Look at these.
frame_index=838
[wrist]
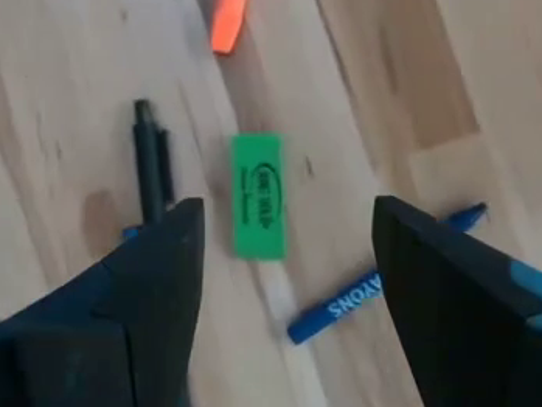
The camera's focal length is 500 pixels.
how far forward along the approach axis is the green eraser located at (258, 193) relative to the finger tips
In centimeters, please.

Around 7.7 cm to go.

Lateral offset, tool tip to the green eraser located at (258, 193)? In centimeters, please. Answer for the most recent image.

0.7 cm left, approximately.

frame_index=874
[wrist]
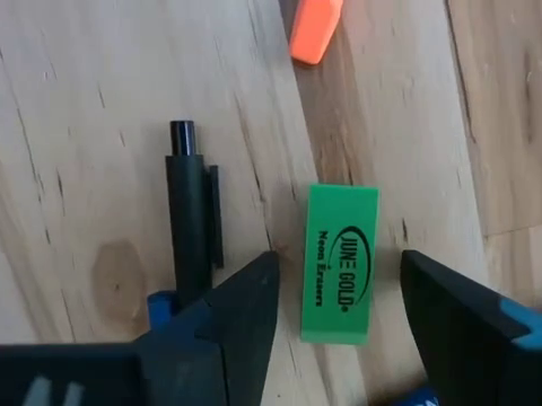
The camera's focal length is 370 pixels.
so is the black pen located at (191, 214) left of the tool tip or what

yep

